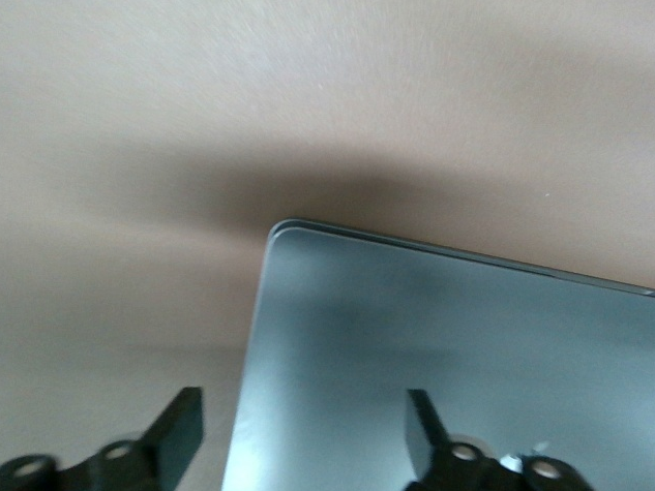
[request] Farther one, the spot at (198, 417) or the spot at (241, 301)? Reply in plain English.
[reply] Looking at the spot at (198, 417) and the spot at (241, 301), the one further back is the spot at (241, 301).
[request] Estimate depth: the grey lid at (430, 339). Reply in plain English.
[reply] The grey lid at (430, 339) appears at a camera distance of 18.2 cm.
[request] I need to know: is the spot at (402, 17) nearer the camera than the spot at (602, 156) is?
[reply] Yep.
